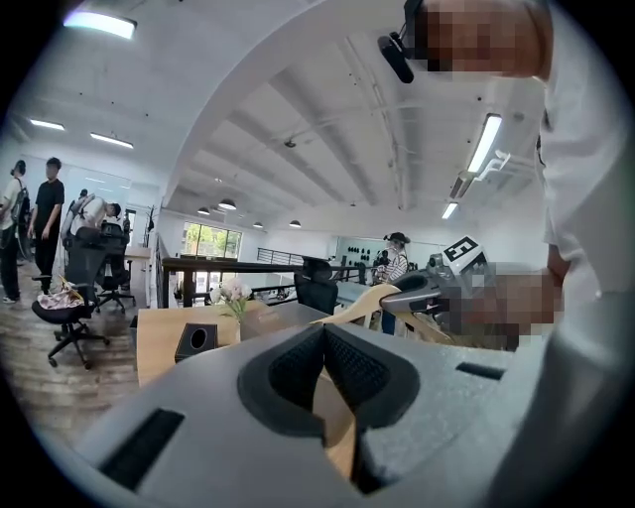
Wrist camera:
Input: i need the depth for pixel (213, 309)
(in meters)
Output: approximately 0.783 meters
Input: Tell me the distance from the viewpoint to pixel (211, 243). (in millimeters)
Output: approximately 6126 millimeters
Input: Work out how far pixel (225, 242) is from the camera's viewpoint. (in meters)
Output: approximately 6.553 meters
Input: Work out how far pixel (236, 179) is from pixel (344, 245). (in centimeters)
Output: approximately 479.4 centimeters
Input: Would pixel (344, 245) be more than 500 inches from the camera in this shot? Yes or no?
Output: no
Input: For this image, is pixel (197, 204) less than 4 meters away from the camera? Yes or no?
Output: no
